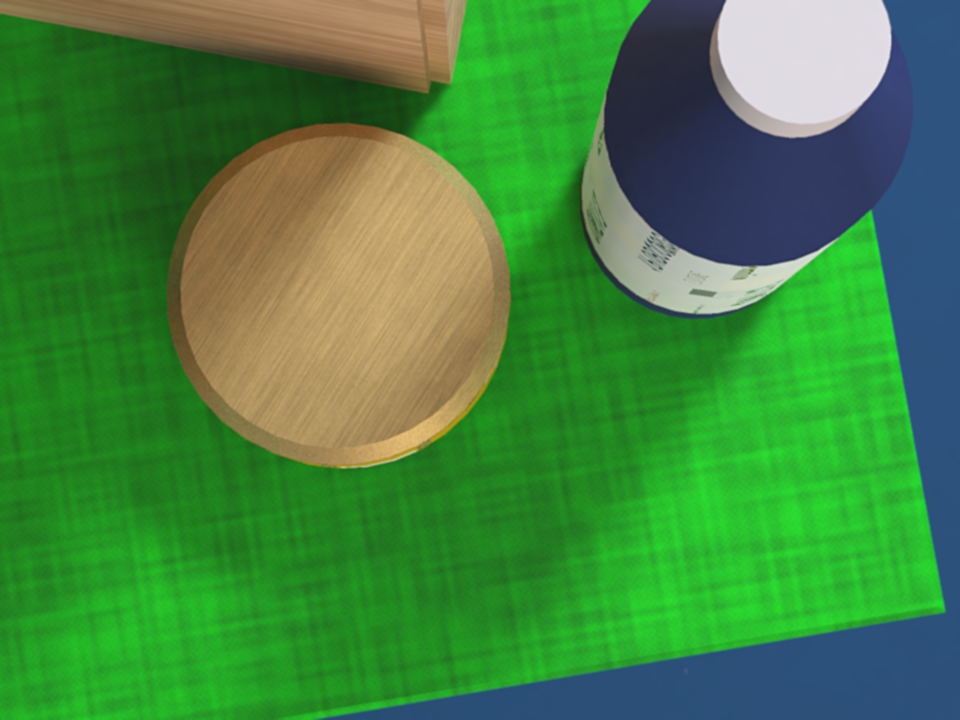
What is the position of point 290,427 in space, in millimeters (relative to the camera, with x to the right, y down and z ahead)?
(-46, 16, 520)

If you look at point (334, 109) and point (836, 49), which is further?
point (334, 109)

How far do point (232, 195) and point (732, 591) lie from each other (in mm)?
164

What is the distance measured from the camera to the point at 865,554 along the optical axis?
21.73 inches

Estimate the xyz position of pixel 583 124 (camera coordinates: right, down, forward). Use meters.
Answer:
(0.027, -0.062, 0.561)

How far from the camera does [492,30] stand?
22.16 inches

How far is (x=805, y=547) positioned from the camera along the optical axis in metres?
0.552

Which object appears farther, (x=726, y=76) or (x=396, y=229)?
(x=396, y=229)

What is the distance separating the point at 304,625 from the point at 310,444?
58 mm

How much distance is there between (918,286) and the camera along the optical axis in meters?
1.290

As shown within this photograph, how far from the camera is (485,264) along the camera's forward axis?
52.3 centimetres

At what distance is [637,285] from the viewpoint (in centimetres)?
52.7

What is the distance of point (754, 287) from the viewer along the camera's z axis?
1.603 feet

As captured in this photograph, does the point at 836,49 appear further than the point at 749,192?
No

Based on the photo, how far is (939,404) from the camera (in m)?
1.285

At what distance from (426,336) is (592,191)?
5.6cm

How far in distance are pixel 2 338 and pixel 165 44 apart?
88mm
